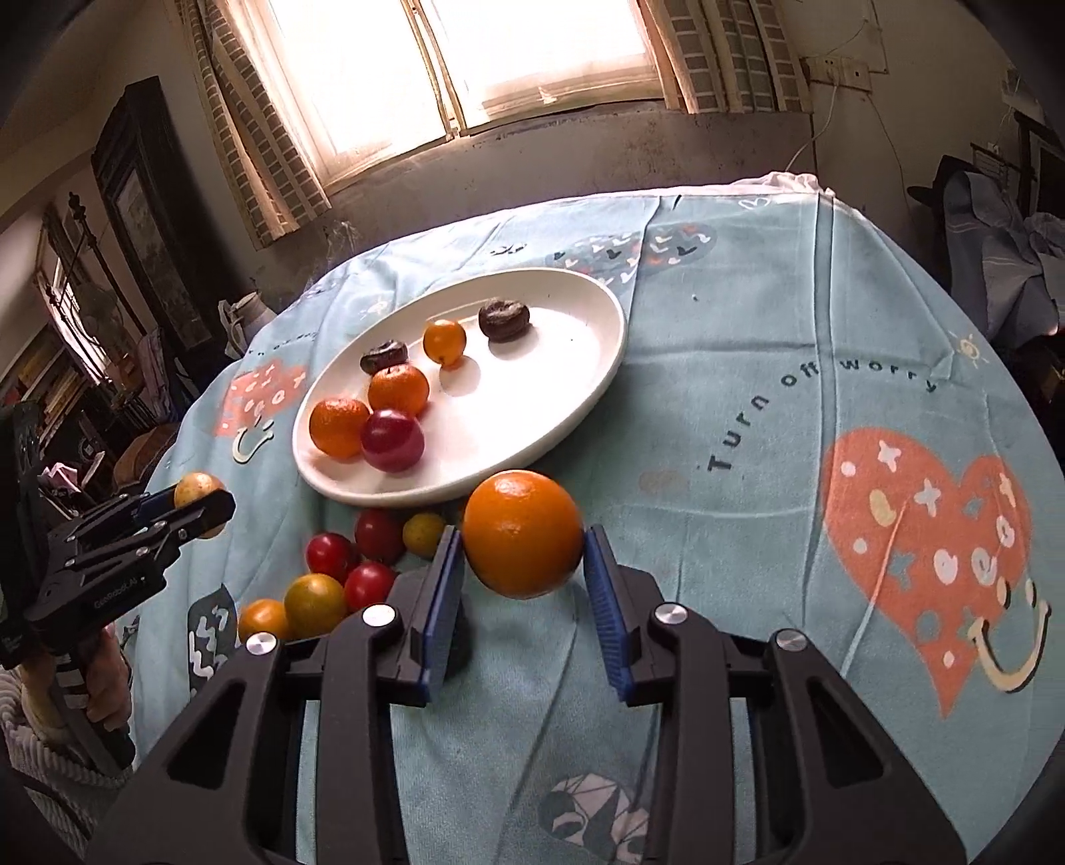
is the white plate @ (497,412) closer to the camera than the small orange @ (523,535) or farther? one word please Farther
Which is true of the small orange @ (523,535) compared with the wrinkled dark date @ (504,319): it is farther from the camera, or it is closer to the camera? Closer
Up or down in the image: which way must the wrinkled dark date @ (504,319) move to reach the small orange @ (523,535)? Down
